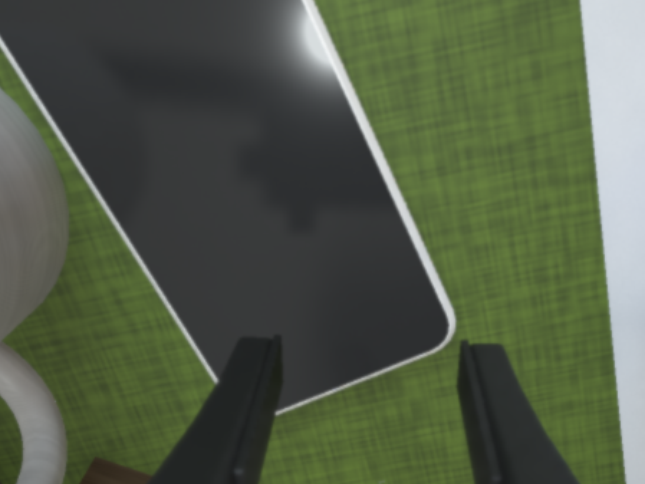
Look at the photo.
[request] Who is nearer to the camera, point column 591, row 398 or point column 328, row 196?
[reply] point column 328, row 196
[request] how far is the phone at pixel column 231, row 168 from point column 354, row 356 in real life
Use millimeters.
[reply] ~63 millimeters
[request] the depth at the phone at pixel column 231, row 168 (millimeters)?
[reply] ~159 millimeters
[request] If you stretched a string from point column 622, row 444 straight to point column 591, row 78, how long would it be (millimeters)?
[reply] ~119 millimeters
[request] Of point column 622, row 444 and point column 591, row 78, which sits deeper in the scene?
[reply] point column 622, row 444
[request] Estimate how far point column 351, row 105 lies from point column 591, row 398 in the physical scene. Use millimeters.
[reply] ~118 millimeters
